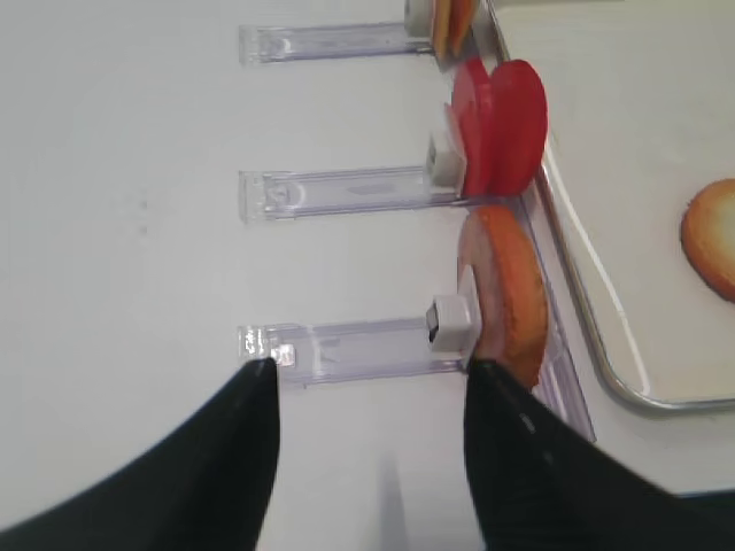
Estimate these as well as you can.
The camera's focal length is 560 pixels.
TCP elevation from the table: 19.0cm.
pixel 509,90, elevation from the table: 7.5cm.
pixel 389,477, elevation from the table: 0.0cm.
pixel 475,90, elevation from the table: 7.4cm.
